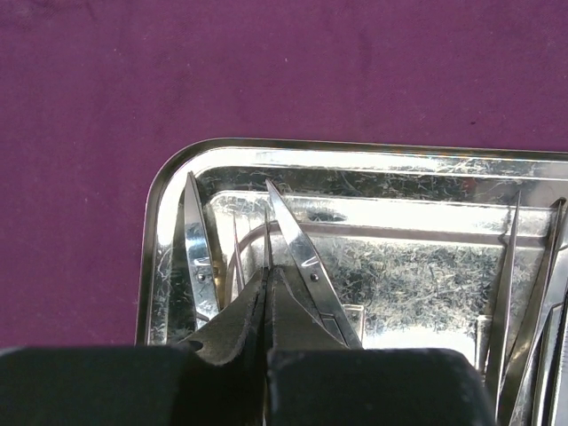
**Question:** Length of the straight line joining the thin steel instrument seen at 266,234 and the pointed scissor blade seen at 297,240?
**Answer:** 15 mm

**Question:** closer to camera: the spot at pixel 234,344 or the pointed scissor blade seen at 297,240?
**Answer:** The spot at pixel 234,344

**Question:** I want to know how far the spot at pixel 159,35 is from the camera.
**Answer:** 172 mm

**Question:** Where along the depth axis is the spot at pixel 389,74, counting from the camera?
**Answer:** 160 mm

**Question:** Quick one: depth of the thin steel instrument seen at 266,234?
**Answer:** 159 mm

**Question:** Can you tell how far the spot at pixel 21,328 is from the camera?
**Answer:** 168 mm

